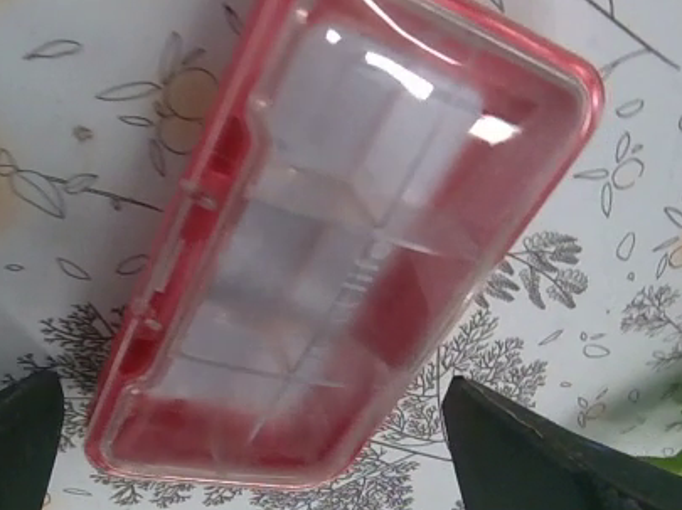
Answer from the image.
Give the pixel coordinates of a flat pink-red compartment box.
x=349, y=206

